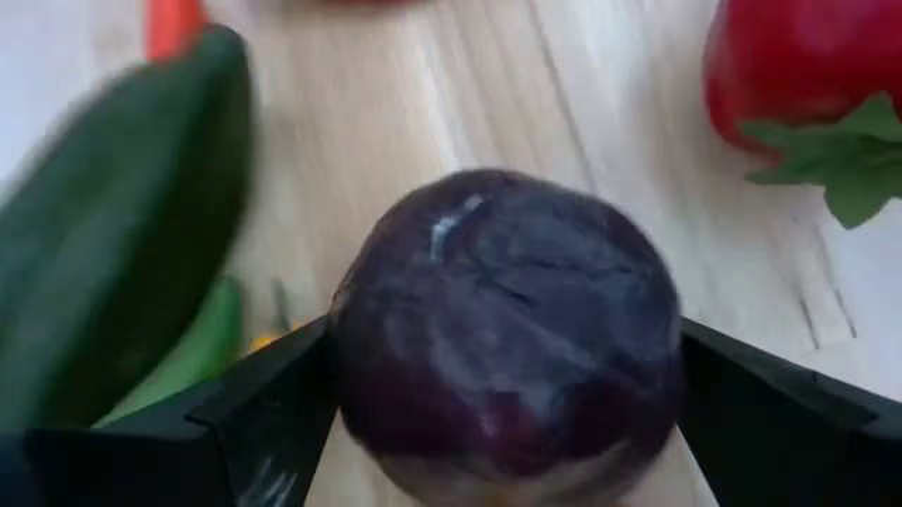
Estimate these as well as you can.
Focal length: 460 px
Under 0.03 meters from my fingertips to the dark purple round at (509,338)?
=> No
